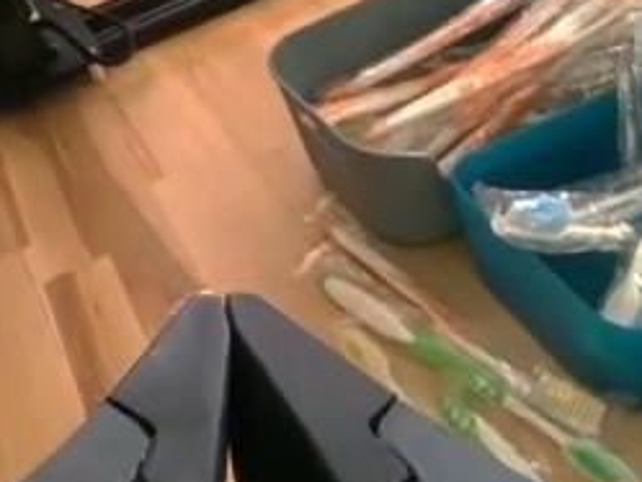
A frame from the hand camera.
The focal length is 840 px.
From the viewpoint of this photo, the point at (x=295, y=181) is 527 mm away.
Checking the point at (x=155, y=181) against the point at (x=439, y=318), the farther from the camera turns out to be the point at (x=155, y=181).
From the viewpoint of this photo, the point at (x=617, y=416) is 381 mm away.
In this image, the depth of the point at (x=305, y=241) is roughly 488 mm.
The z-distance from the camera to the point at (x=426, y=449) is 69 mm.
